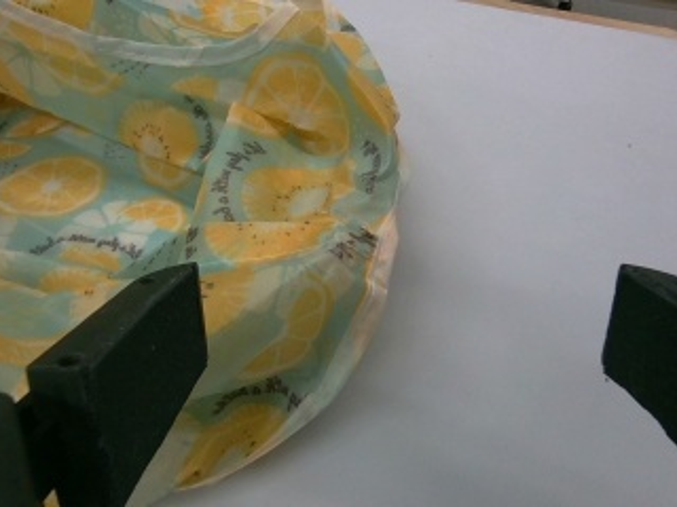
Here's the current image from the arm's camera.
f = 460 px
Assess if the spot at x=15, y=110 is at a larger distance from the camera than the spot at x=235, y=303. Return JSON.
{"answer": true}
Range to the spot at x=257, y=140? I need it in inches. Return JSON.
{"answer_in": 7.3}
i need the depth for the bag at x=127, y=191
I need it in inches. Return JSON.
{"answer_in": 9.3}
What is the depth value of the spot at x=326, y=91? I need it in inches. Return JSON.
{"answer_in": 7.2}
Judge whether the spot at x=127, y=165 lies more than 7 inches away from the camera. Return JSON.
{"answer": true}
